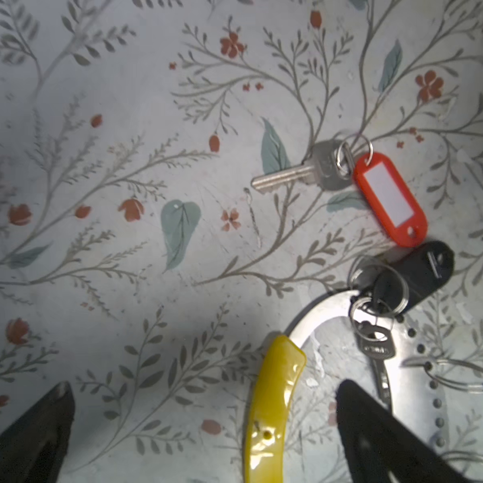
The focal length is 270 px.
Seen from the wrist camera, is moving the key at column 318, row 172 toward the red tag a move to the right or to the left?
right

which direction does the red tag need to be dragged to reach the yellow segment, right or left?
left

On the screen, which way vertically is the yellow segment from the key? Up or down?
down

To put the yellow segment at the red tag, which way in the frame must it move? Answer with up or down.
up

